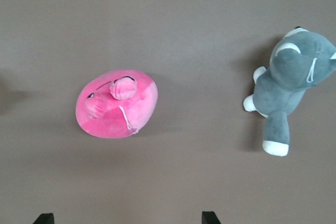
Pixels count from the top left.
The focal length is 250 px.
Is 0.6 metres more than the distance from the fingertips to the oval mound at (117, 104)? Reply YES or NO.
YES
